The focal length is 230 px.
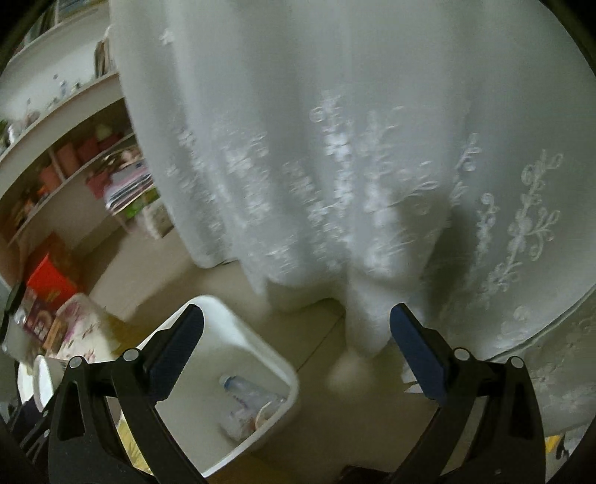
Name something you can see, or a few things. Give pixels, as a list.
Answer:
- white lace curtain [335,149]
- bin [238,335]

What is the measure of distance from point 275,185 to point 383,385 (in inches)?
18.49

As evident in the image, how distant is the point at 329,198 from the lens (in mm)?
350

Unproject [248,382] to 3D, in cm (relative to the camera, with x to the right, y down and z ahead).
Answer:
(-10.0, 28.0, 39.2)

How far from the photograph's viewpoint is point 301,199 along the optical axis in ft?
1.111

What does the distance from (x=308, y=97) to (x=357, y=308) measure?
29.5 cm

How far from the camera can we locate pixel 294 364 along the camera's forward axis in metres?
0.486

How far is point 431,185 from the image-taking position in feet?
0.451

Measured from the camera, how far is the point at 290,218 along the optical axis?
0.353 meters

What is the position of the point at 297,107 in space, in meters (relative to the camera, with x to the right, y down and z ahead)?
(-0.002, -0.165, 0.245)

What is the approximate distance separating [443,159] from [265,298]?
51.6 centimetres

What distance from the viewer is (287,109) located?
243 millimetres

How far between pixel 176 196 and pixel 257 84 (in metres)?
0.388

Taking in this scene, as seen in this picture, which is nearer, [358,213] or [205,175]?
[358,213]

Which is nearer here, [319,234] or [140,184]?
[319,234]

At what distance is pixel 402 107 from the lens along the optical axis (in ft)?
0.381

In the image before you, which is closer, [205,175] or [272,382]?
[272,382]

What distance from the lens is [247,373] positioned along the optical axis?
409 millimetres
